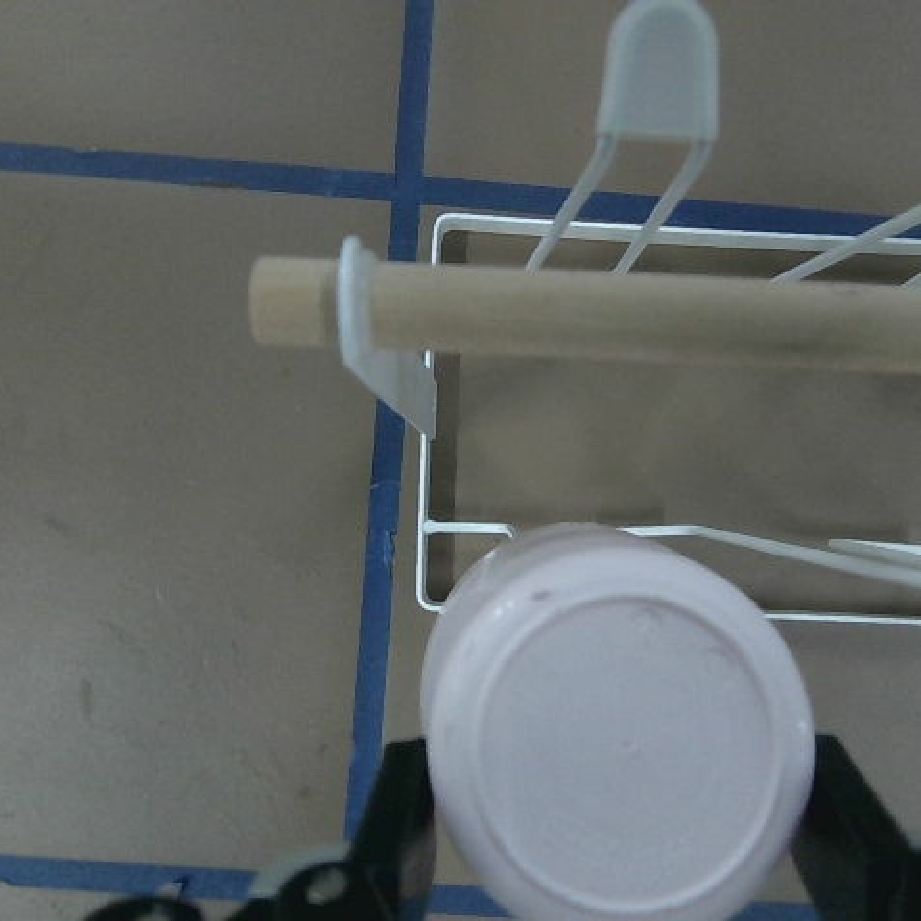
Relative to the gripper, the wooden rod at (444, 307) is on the left.
